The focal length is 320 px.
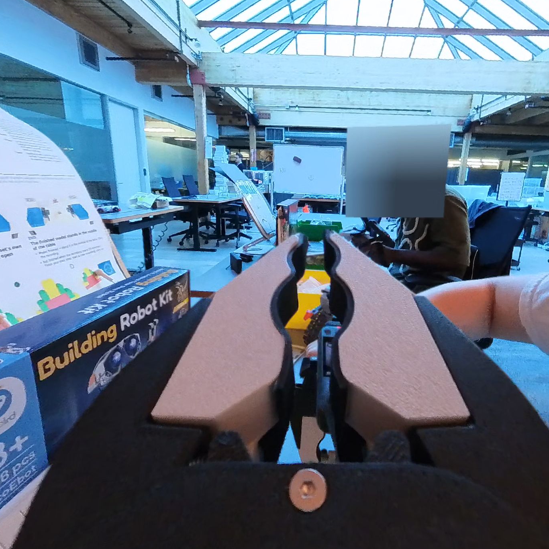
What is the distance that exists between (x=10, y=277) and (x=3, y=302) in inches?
1.25

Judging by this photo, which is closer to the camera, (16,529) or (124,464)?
(124,464)

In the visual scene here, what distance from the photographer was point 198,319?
92 mm

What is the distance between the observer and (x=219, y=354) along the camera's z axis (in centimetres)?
8.1

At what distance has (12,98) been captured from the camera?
454.4 cm

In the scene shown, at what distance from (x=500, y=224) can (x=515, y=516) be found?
5.331 ft

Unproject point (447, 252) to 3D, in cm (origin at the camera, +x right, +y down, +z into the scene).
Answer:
(69.8, -9.2, 120.1)

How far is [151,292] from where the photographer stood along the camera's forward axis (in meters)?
0.441

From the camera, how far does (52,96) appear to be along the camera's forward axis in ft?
16.678

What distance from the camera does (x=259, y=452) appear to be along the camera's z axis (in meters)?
0.374

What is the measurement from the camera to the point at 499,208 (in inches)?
53.45

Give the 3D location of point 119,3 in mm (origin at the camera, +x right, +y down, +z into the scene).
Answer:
(-1874, -3407, 4240)

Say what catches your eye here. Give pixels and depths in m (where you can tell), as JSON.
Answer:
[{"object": "blue kit box", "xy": [57, 359], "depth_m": 0.319}, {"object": "yellow bin", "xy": [303, 305]}, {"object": "white sleeve", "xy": [537, 305], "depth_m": 0.367}]

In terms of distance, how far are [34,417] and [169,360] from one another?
0.300 metres

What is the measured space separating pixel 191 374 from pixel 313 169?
4300mm

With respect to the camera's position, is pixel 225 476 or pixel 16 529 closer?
pixel 225 476

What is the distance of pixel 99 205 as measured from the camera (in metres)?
2.858
